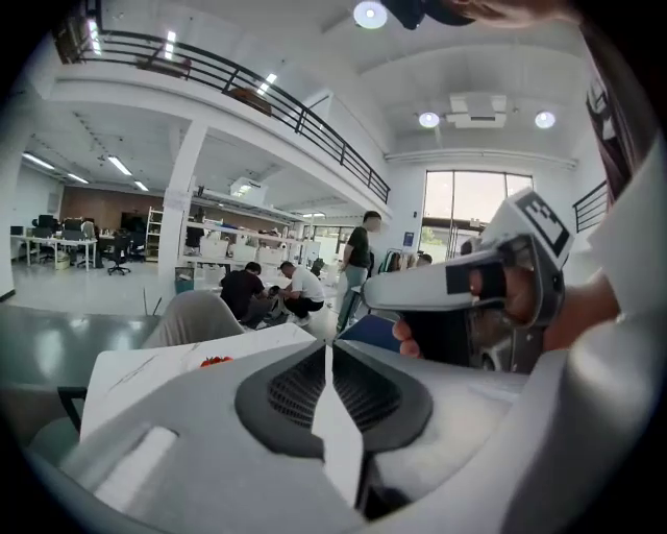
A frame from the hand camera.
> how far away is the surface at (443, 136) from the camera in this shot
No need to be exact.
147 in.
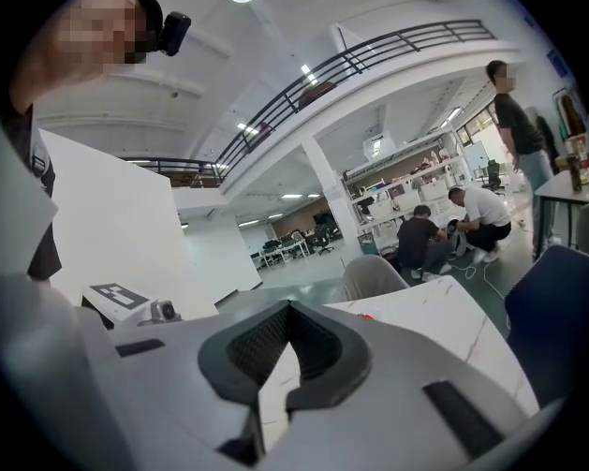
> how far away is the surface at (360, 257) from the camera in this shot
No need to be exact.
32 in.
